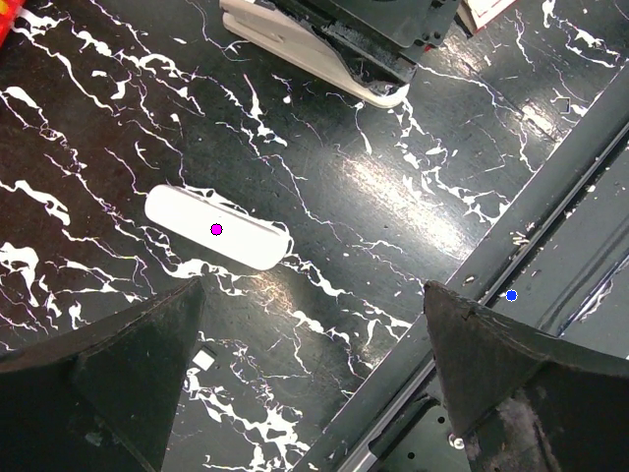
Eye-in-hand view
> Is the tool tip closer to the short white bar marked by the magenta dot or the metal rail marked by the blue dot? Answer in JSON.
{"estimate": "short white bar"}
